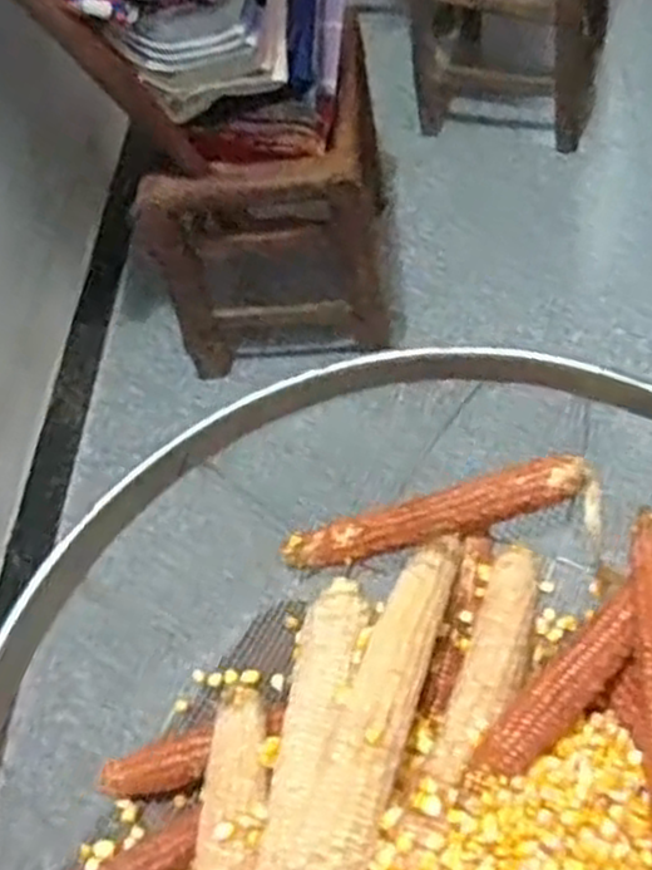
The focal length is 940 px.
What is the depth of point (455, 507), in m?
0.589
